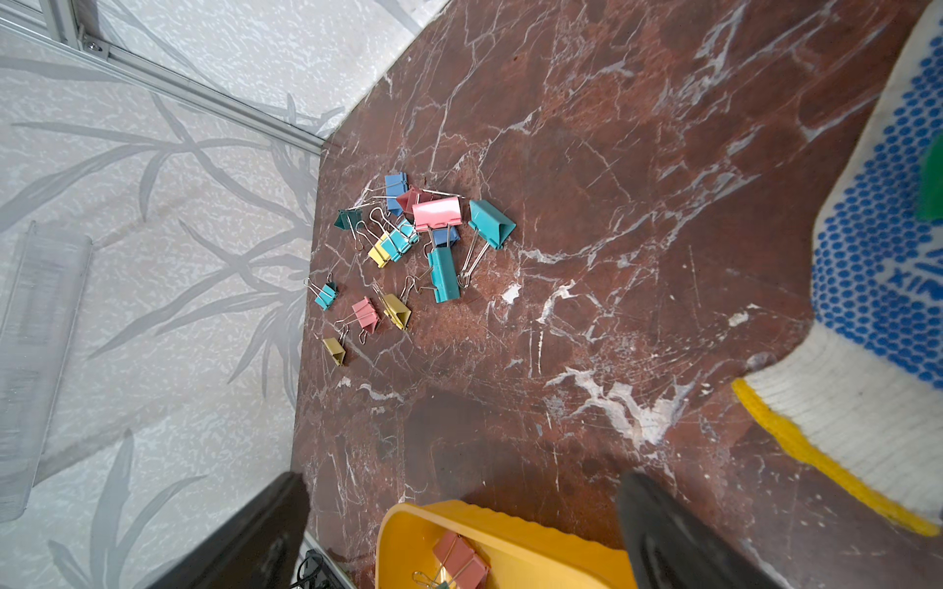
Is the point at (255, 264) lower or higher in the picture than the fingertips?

higher

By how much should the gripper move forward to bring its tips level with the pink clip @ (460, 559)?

9.6 centimeters

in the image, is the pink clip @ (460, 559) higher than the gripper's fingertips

no

